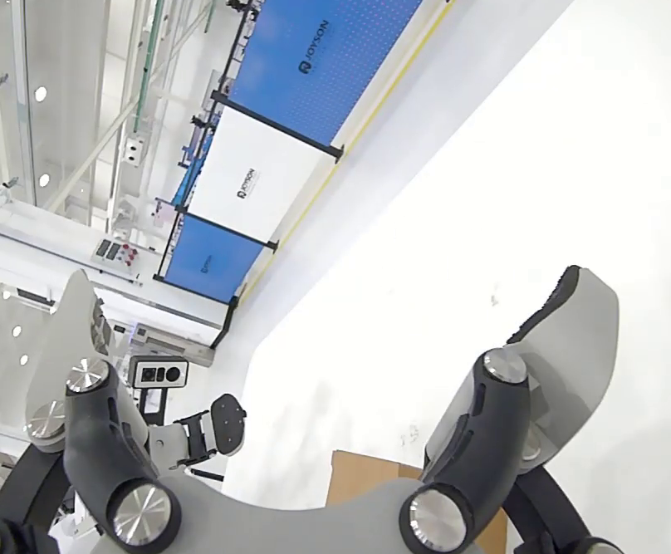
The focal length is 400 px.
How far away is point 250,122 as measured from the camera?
2770 mm

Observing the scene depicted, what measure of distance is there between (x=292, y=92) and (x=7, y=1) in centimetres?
302.9

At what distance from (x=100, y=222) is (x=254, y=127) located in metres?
3.459

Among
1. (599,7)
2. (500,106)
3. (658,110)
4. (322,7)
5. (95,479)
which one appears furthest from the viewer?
(322,7)

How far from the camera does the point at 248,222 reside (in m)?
3.294

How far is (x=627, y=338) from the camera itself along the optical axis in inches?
8.59

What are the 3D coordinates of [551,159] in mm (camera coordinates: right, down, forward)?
(170, -92, 311)

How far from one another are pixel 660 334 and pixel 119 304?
12.635 ft

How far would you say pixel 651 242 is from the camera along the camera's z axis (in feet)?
0.724

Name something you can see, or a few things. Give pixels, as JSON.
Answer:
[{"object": "carton", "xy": [370, 478]}]

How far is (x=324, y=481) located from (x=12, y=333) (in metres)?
5.959

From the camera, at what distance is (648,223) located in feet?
0.737

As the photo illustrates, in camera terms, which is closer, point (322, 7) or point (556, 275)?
point (556, 275)

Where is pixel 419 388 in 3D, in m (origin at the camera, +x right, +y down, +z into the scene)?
(0.073, 0.101, 0.374)

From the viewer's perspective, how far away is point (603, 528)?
19.9 centimetres

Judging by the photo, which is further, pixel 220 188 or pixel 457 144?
pixel 220 188

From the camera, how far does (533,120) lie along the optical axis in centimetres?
34.6

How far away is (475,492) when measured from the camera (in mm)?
68
